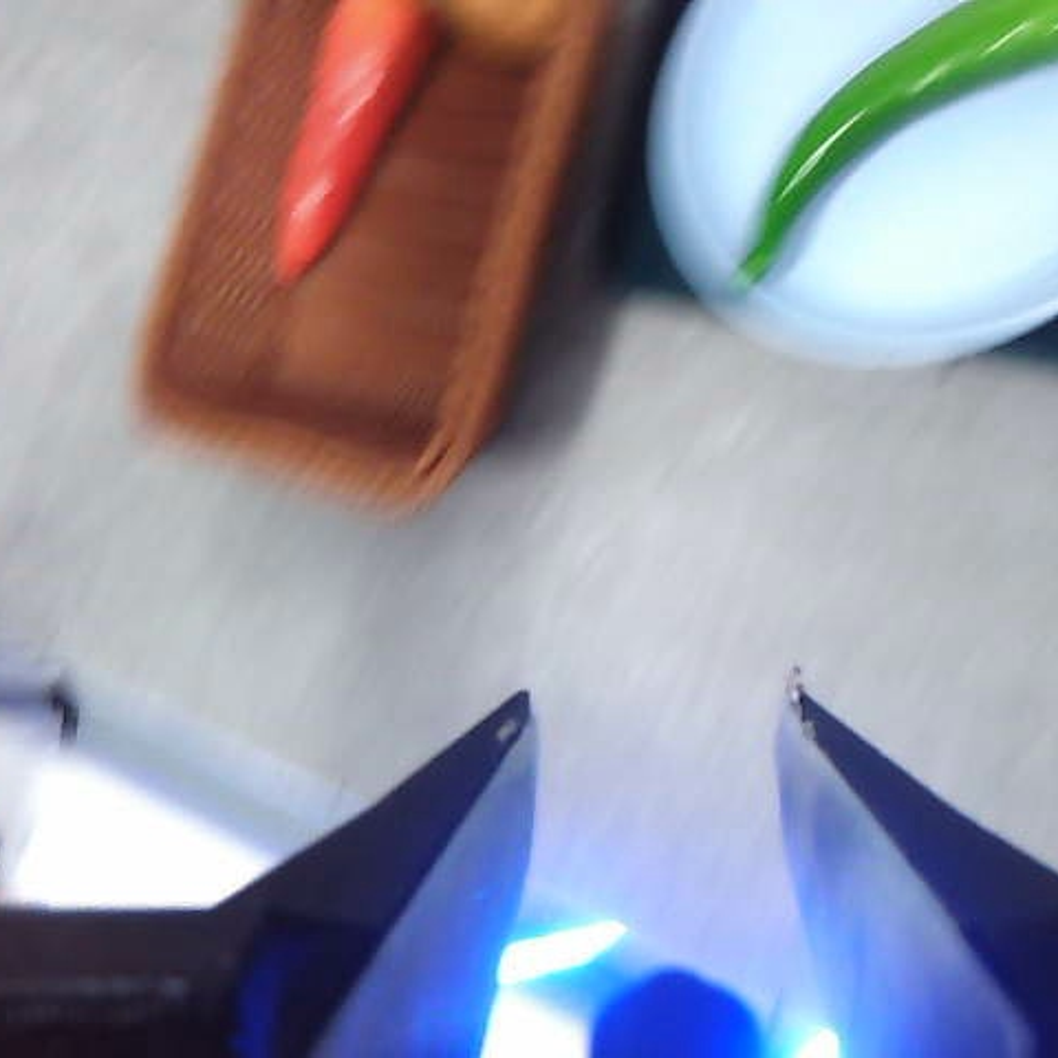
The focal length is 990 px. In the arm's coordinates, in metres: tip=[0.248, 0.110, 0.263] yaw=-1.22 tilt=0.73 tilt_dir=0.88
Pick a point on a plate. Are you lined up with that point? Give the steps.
Plate: at (1039, 221)
Where the gripper would land if it went straight down: (948, 772)
Error right in the image ~ 0.044 m
Error up in the image ~ 0.189 m
Image right, in the arm's axes = (cos(yaw), sin(yaw)) = (cos(-1.22), sin(-1.22)) = (0.344, -0.939)
Image up, in the arm's axes = (-sin(yaw), cos(yaw)) = (0.939, 0.344)
Move = error right * image right + error up * image up = 0.044 * (0.344, -0.939) + 0.189 * (0.939, 0.344) = (0.193, 0.024) m
New position = tip + move = (0.248, 0.110) + (0.193, 0.024) = (0.441, 0.134) m
Distance to move = sqrt(0.193**2 + 0.024**2) = 0.194 m
Lined up (within 0.02 m)? 0.194 >= 0.02, so no
